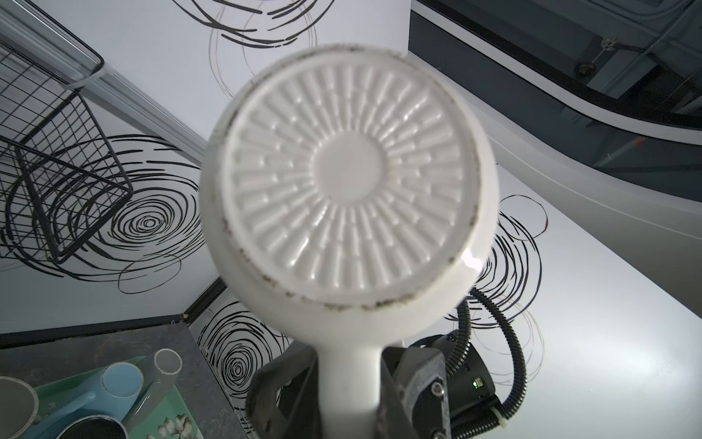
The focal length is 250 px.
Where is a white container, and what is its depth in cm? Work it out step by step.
Pixel: (349, 182)
Edges: (267, 69), (430, 324)
Span in the image = √((430 - 267)² + (324 - 69)²) = 303 px
Real span ≈ 8.4 cm
Distance from the camera = focal length × real span / span in the image = 250 × 8.4 / 303 = 6.9 cm
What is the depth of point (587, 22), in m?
1.479
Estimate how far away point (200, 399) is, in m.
0.569
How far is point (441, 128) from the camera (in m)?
0.073
